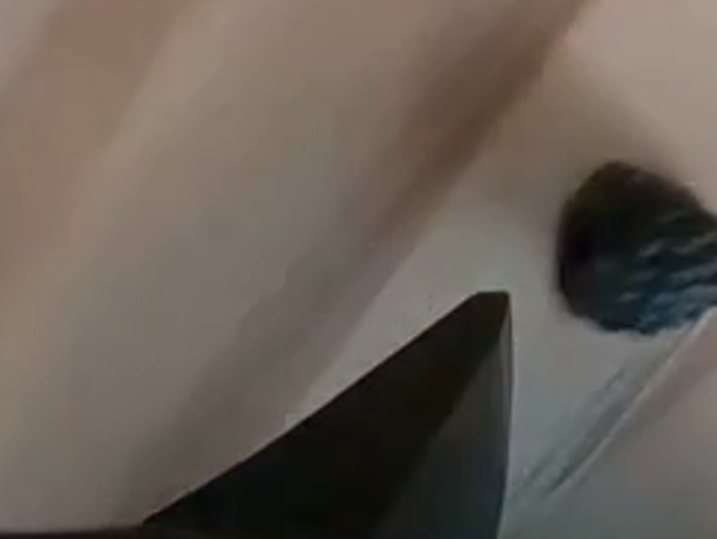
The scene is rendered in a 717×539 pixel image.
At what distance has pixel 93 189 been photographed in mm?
148

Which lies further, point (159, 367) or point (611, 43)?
point (159, 367)

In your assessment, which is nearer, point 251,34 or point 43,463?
point 251,34

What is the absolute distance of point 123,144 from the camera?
0.476 feet

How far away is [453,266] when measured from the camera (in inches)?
5.64

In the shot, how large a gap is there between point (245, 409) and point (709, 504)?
7.5cm

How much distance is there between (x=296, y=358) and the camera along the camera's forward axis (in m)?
0.15

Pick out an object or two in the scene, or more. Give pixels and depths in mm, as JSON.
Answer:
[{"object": "dark berry", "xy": [653, 251], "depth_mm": 120}]

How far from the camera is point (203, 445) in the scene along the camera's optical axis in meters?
0.16

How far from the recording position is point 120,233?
0.15 meters

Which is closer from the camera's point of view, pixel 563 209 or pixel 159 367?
pixel 563 209

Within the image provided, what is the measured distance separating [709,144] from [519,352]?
0.04 metres

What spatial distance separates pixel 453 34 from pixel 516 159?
20 millimetres

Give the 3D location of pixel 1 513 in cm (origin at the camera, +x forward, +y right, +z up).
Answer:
(17.1, -5.3, -3.7)

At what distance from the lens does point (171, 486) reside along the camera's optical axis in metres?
0.17

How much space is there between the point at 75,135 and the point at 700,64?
8.8 centimetres

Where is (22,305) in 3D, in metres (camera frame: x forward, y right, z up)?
(0.157, -0.047, -0.005)

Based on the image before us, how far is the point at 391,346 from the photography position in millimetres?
149
